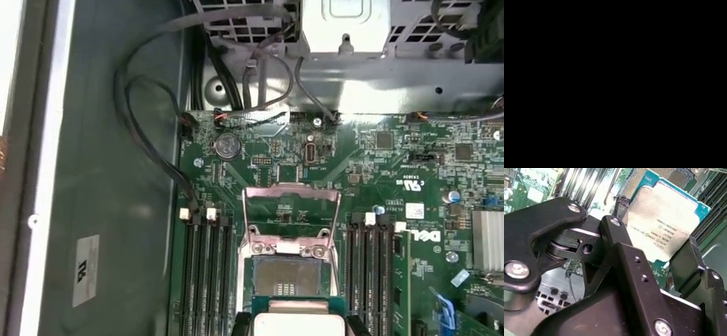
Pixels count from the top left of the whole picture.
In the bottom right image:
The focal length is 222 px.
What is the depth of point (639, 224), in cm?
12.7
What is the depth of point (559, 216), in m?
0.086
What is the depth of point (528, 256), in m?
0.064
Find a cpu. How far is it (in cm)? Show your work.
Pixel: (667, 216)
Endpoints: (630, 203), (685, 239)
Apparent size = √((685 − 630)² + (239 − 203)²) = 66 px
True size ≈ 4.0 cm
Distance = focal length × true size ÷ apparent size = 222 × 4.0 ÷ 66 = 13.5 cm
